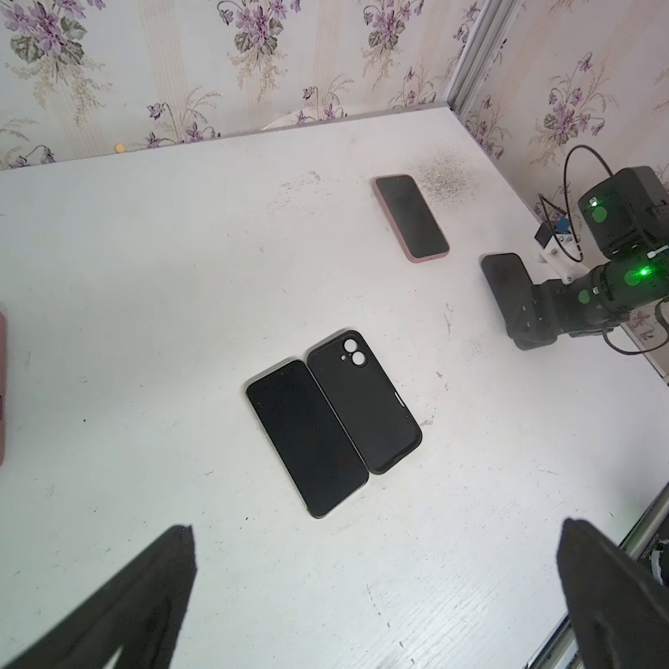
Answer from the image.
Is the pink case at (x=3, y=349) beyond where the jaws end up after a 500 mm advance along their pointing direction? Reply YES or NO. NO
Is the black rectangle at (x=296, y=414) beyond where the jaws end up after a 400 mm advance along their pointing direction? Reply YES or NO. NO
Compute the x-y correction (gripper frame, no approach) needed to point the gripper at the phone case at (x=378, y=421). 0.003 m to the left / 0.191 m down
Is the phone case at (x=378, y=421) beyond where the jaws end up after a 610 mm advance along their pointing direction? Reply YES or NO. NO
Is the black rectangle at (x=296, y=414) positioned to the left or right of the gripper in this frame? left
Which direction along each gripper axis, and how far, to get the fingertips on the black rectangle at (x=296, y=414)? 0.090 m to the left / 0.167 m down / 0.257 m forward
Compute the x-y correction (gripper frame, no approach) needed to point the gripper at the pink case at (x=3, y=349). 0.352 m to the left / 0.085 m down
